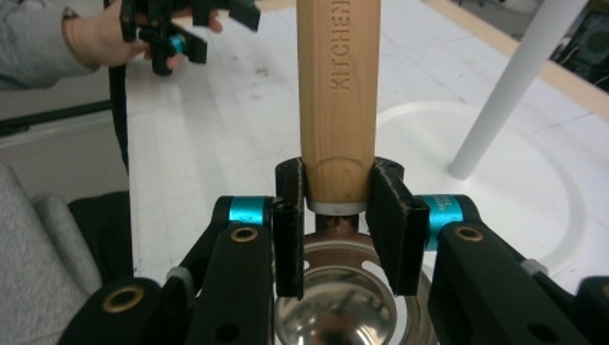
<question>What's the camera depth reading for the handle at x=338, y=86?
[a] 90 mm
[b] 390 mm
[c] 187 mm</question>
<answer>[a] 90 mm</answer>
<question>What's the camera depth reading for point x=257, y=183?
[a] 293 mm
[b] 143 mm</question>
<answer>[a] 293 mm</answer>
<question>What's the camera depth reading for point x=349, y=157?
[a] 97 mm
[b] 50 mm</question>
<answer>[a] 97 mm</answer>
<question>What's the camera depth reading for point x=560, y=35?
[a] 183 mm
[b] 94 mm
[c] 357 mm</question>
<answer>[a] 183 mm</answer>
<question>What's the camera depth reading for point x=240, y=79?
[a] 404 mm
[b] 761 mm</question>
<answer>[a] 404 mm</answer>
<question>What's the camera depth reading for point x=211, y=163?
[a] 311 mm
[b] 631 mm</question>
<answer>[a] 311 mm</answer>
